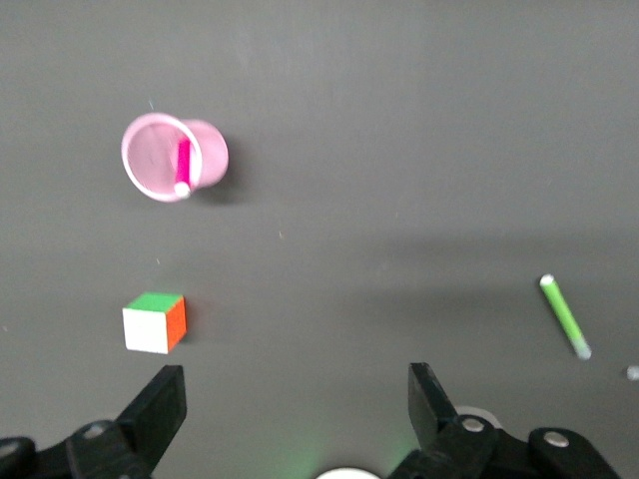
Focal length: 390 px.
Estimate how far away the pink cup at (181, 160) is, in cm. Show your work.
Real size ≈ 12.2 cm
Edge pixels: (122, 150), (225, 168)
Size in pixels = √((225 - 122)² + (168 - 150)²) = 105 px
Distance from the camera = focal length · real size / size in pixels = 390 · 12.2 / 105 = 45.3 cm
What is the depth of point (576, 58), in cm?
43.6
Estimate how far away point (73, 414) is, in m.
0.653
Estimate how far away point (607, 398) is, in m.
0.547
